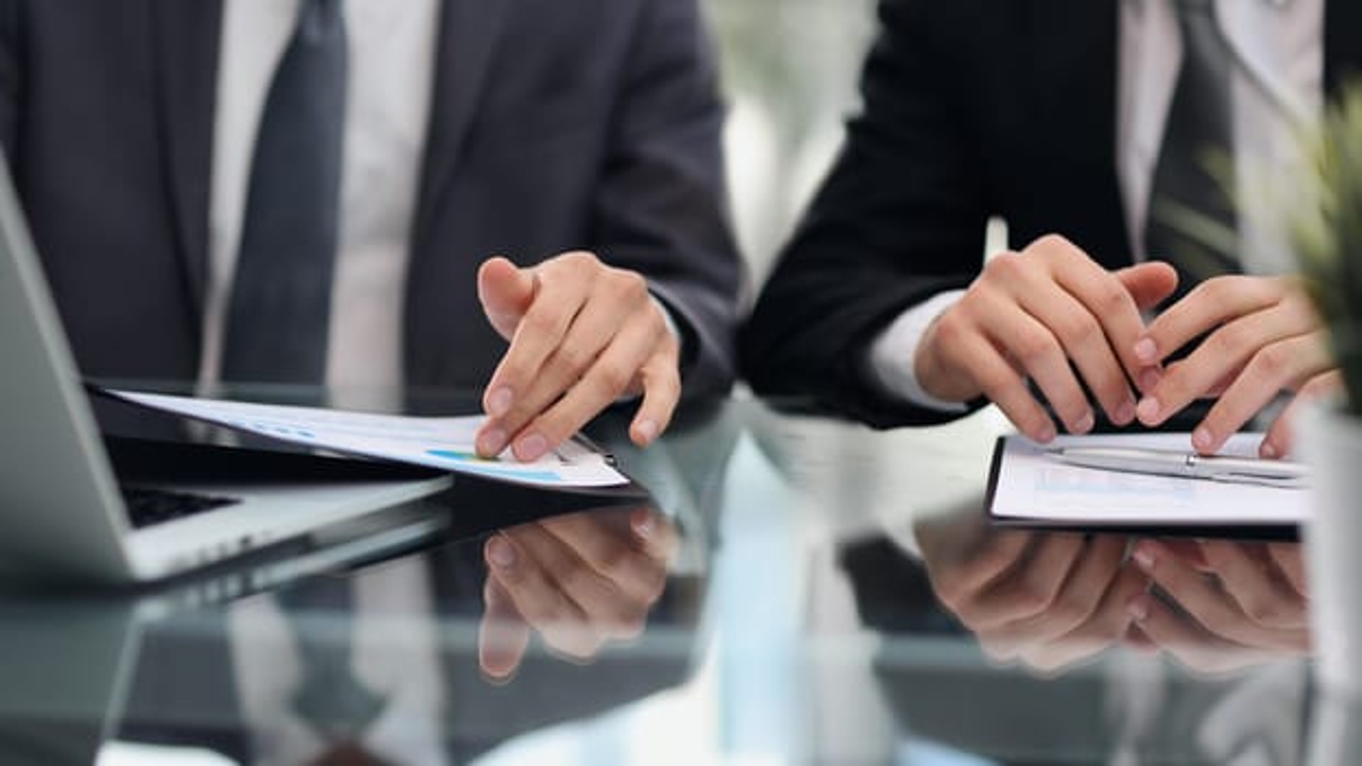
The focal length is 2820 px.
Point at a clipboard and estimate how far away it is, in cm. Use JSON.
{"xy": [401, 443], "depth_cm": 139.3}
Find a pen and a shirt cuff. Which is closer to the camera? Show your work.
Pen: at (1185, 465), depth ≈ 141.9 cm
Shirt cuff: at (905, 351), depth ≈ 169.8 cm
Depths: 141.9 < 169.8
Closer: pen
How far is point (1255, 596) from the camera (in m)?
1.19
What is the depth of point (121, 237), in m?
1.91
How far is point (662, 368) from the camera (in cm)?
154.8
